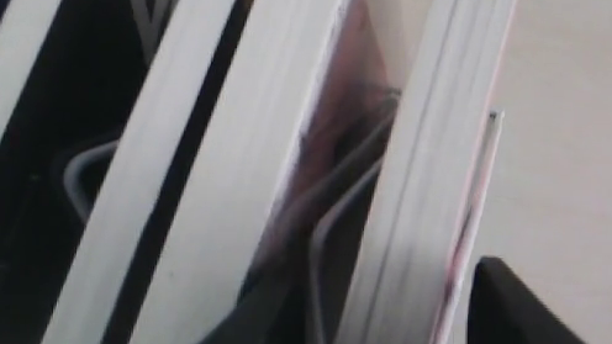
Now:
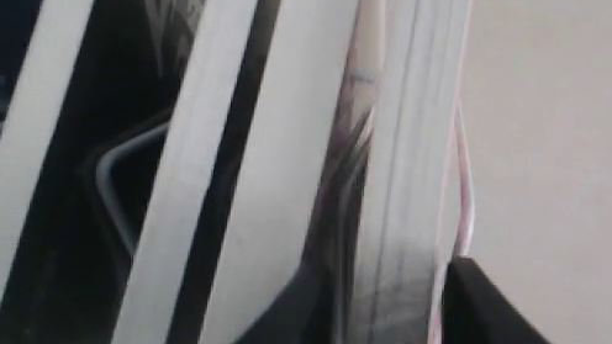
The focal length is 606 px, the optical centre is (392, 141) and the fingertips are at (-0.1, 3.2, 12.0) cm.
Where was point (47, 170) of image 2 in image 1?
[2, 169]
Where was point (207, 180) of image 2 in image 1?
[161, 181]
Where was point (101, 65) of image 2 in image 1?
[70, 70]
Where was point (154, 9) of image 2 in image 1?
[146, 15]
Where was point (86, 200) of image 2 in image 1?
[50, 204]
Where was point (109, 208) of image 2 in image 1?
[78, 213]
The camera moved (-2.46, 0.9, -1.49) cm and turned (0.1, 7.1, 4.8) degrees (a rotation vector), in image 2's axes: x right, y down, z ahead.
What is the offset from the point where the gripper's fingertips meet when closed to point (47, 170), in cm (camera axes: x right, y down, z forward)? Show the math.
Same point in image 1: (2, 169)
Lens distortion: small
Without the rotation = (2, 169) rotated by (-0.1, -7.1, -4.8) degrees = (-110, 212)
Parallax in x = -110 - 47 = -157 px
Pixels from centre = -110 - 392 = -502 px
Depth = (focal length × move right - pixels from centre × move ahead) / parallax = (606 × (-2.46) - (-502) × (-1.49)) / (-157) = (-1490.76 - 747.98) / (-157) = -2238.74 / (-157) = 14.3 cm
Right of the camera = (x - centre x) × depth / focal length = (47 - 392) × 14.3 / 606 = -8.1 cm
Down from the camera = (y - centre y) × depth / focal length = (170 - 141) × 14.3 / 606 = 0.7 cm
Offset = (right, down, depth) - fingertips = (-8.1, 0.7, 14.3) - (-0.1, 3.2, 12.0) = (-8.0, -2.5, 2.3) cm
If I closed now, would that point be between the fingertips? no
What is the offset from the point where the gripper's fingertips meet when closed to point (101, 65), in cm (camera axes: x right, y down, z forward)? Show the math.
Same point in image 1: (70, 70)
Lens distortion: small
Without the rotation = (70, 70) rotated by (-0.1, -7.1, -4.8) degrees = (-39, 98)
Parallax in x = -39 - 101 = -140 px
Pixels from centre = -39 - 392 = -431 px
Depth = (focal length × move right - pixels from centre × move ahead) / parallax = (606 × (-2.46) - (-431) × (-1.49)) / (-140) = (-1490.76 - 642.19) / (-140) = -2132.95 / (-140) = 15.2 cm
Right of the camera = (x - centre x) × depth / focal length = (101 - 392) × 15.2 / 606 = -7.3 cm
Down from the camera = (y - centre y) × depth / focal length = (65 - 141) × 15.2 / 606 = -1.9 cm
Offset = (right, down, depth) - fingertips = (-7.3, -1.9, 15.2) - (-0.1, 3.2, 12.0) = (-7.2, -5.1, 3.2) cm
If I closed now, would that point be between the fingertips? no
